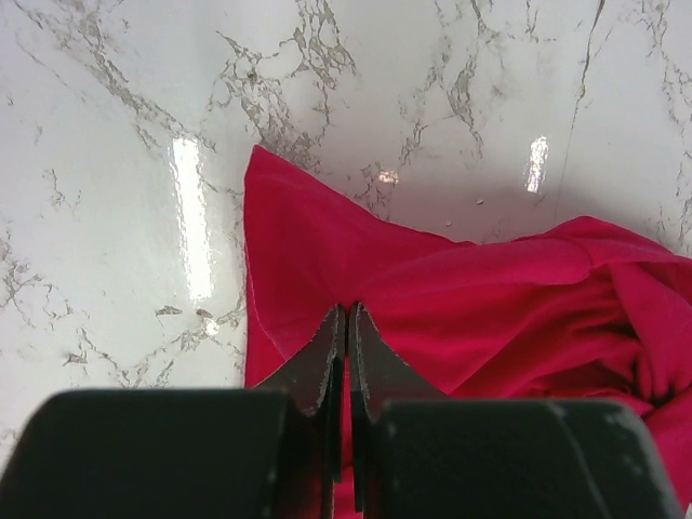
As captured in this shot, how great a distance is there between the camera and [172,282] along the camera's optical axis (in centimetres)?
24.1

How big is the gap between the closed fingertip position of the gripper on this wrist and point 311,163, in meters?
0.11

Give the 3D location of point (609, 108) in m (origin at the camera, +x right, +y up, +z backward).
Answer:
(0.151, 0.090, -0.246)

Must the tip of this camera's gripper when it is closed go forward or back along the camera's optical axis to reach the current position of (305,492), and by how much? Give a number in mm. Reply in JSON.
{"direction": "back", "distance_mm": 95}

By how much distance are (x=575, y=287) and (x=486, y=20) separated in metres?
0.17

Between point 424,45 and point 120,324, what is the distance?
0.752 feet

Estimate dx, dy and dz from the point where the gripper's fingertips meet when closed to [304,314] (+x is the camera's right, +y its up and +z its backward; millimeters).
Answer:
(-19, -4, -37)

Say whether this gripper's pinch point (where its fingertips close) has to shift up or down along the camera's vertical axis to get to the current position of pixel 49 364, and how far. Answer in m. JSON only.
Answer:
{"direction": "down", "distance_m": 0.042}

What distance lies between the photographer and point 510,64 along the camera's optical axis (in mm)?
228

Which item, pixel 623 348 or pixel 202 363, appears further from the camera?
pixel 623 348

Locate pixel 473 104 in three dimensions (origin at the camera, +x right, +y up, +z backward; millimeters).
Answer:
(67, 87, -232)

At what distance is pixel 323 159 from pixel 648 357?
0.842 feet

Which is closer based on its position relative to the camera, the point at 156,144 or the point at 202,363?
the point at 156,144

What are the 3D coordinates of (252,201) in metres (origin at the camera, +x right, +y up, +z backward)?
(-0.049, 0.029, -0.207)

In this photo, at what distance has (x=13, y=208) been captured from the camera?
213 millimetres

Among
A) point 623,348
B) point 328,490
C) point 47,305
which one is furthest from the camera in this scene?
point 623,348

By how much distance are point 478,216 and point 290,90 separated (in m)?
0.13

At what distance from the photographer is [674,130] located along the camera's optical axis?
0.848 feet

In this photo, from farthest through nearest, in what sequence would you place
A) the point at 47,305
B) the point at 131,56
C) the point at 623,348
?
the point at 623,348 > the point at 47,305 > the point at 131,56

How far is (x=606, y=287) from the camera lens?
276 mm

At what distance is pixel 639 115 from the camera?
25.1 centimetres

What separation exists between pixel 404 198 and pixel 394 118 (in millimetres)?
45

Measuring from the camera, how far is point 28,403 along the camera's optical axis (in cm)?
25.4

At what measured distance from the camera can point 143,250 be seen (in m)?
0.23

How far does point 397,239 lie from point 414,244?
1.1 centimetres

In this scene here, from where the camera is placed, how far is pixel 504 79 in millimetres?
230

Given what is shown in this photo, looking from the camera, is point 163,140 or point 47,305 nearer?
point 163,140
